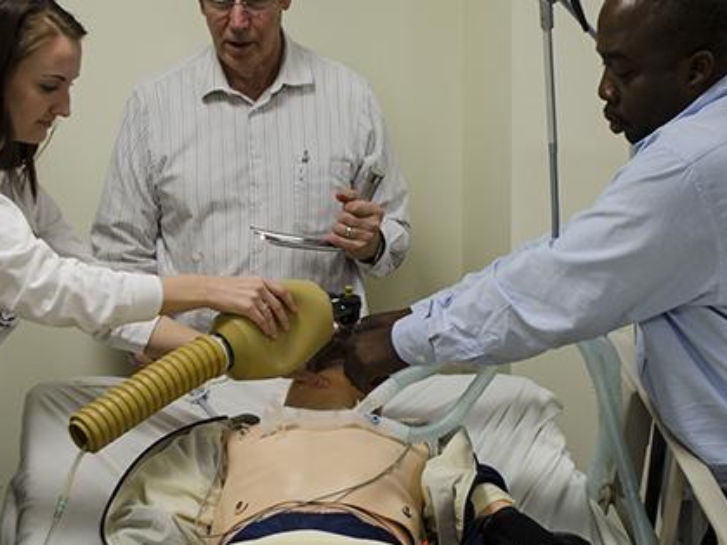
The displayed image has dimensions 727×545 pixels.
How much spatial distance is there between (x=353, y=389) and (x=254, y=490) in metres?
0.25

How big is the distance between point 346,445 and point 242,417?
24 cm

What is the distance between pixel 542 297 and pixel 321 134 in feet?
3.29

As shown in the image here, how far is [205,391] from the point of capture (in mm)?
2620

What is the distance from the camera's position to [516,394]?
102 inches

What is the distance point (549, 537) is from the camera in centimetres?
202

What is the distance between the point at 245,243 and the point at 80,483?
67cm

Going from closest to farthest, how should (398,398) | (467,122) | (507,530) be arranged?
(507,530) → (398,398) → (467,122)

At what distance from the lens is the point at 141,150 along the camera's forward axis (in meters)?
2.78

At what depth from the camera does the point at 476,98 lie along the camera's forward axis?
3132mm

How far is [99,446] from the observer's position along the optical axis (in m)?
1.74

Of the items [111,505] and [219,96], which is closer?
[111,505]

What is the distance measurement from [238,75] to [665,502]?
1242 mm

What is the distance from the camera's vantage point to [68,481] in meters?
2.14

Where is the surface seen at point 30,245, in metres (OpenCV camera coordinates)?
(-0.49, -0.04, 1.97)

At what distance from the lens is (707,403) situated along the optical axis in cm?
197

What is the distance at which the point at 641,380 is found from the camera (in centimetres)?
216

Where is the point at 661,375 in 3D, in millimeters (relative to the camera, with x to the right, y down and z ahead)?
(457, 158, 2027)

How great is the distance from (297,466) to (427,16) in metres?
1.39

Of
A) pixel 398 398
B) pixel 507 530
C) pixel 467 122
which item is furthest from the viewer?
pixel 467 122

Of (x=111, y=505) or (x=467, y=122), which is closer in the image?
(x=111, y=505)

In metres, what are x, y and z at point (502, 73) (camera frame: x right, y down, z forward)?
(0.30, -0.43, 2.93)
